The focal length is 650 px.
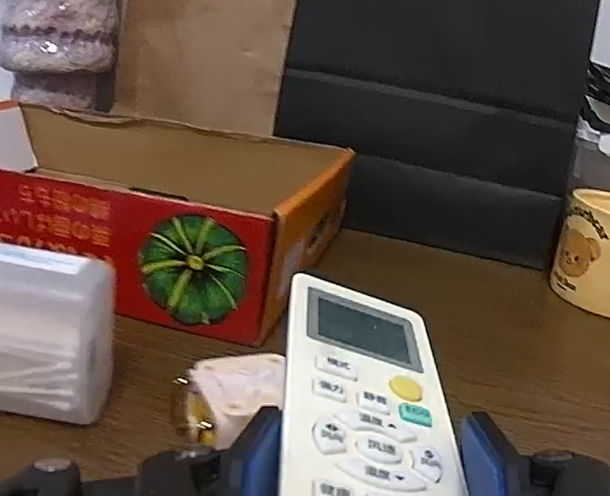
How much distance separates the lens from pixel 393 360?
0.170 meters

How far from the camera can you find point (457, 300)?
0.436 meters

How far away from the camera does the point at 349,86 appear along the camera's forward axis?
542 millimetres

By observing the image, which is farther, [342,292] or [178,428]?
[178,428]

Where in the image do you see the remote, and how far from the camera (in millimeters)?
(365, 427), 139 millimeters

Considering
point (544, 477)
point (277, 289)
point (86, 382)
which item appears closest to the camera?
point (544, 477)

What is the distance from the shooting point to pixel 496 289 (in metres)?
0.466

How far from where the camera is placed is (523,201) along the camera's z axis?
1.698 feet

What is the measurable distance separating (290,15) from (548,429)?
17.72 inches

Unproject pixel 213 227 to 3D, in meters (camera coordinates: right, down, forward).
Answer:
(-0.045, -0.010, 0.316)

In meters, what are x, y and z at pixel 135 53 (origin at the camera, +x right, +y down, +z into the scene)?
(-0.184, -0.206, 0.658)

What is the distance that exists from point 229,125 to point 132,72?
5.62 inches

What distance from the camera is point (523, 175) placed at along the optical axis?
1.685 feet

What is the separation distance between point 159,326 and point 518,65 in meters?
0.350

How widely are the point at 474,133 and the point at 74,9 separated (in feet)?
1.365

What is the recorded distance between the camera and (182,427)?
261mm

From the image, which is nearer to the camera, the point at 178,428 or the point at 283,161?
the point at 178,428

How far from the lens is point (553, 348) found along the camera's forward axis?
379 millimetres
